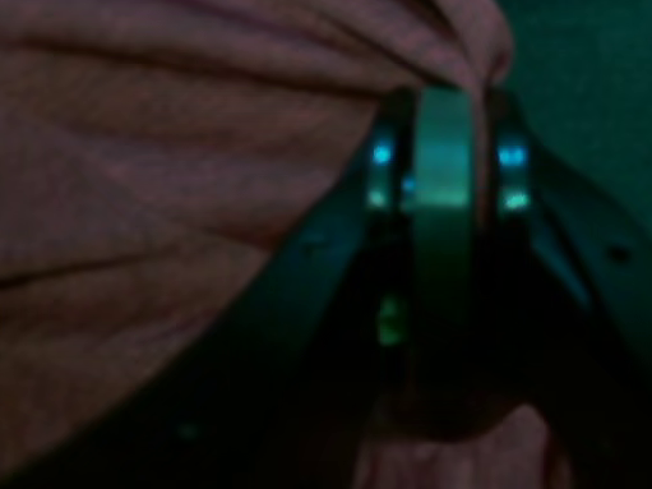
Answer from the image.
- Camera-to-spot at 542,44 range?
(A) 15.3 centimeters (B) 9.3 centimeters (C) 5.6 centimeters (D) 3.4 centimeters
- A
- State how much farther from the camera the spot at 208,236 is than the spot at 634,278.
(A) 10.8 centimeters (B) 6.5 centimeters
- B
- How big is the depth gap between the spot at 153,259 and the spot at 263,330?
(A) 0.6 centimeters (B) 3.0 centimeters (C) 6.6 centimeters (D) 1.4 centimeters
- C
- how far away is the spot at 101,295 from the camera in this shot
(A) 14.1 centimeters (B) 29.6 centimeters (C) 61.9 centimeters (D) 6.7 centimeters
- A
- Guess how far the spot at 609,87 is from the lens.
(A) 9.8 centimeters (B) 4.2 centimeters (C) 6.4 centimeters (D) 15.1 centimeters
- D
